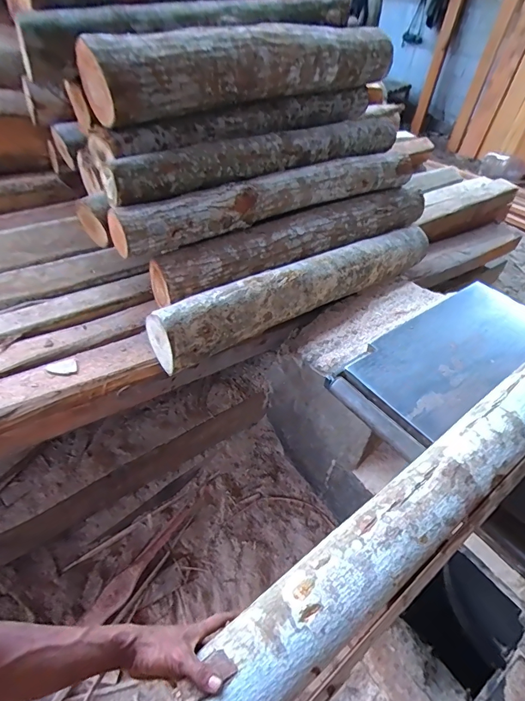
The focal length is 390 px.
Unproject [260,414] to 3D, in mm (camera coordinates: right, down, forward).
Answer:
(-7, 247, 1524)

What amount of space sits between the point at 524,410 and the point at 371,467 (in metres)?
0.530

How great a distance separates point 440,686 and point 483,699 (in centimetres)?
61.0

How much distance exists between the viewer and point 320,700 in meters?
0.475

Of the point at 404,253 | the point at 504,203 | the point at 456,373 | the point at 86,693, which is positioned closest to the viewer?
the point at 456,373

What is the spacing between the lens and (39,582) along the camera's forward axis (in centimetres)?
121.5

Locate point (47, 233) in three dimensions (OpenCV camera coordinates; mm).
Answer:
(-729, -397, 1322)

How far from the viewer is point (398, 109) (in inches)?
96.26

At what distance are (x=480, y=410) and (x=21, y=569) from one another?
136.4 centimetres

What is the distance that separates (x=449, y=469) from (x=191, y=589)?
39.43 inches

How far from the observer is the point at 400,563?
1.828 feet

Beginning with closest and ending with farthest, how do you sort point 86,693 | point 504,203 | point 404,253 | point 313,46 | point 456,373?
point 456,373, point 86,693, point 313,46, point 404,253, point 504,203

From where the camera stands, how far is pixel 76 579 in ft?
4.146

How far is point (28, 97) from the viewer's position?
1075 millimetres

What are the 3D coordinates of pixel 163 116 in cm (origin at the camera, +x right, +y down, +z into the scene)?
(-27.2, -64.1, 107.1)

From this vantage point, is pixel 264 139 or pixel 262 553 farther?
pixel 262 553

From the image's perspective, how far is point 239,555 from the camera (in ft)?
4.373

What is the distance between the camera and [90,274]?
1.278 m

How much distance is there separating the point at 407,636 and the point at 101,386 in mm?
1220

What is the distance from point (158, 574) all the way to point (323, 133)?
1.553 meters

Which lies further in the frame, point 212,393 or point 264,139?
point 212,393

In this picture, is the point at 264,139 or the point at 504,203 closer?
the point at 264,139

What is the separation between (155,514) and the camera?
1.399m
